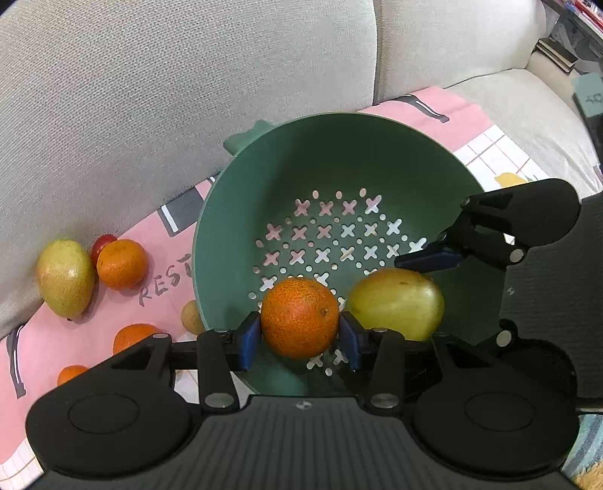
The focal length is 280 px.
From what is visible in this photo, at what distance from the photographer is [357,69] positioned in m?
0.27

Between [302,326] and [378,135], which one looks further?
[378,135]

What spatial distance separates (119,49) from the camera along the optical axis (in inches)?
4.83

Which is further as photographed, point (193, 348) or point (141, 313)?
point (141, 313)

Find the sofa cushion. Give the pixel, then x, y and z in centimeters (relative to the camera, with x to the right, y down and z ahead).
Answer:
(150, 94), at (-11.8, -11.7, 16.1)

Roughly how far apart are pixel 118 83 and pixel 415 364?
24.1 cm

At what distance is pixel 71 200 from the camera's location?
0.16 meters

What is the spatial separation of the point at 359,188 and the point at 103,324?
235 mm

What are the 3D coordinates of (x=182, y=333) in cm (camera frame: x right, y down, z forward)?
(-9.0, 5.7, 18.0)

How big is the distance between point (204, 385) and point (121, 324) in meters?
0.16

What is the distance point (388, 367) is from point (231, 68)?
0.771ft

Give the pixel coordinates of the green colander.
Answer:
(377, 150)

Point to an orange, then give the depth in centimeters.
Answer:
(299, 317), 12.2 centimeters

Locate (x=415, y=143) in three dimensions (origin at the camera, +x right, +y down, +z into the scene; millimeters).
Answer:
(75, -77, 178)

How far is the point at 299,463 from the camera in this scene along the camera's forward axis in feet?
0.14

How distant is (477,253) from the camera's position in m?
0.12

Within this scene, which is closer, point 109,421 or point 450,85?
point 109,421

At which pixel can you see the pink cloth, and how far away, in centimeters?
[112,313], 18.1 centimeters

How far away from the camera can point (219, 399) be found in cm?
6.1

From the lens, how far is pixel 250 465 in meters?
0.04

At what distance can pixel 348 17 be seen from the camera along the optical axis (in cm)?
21.8
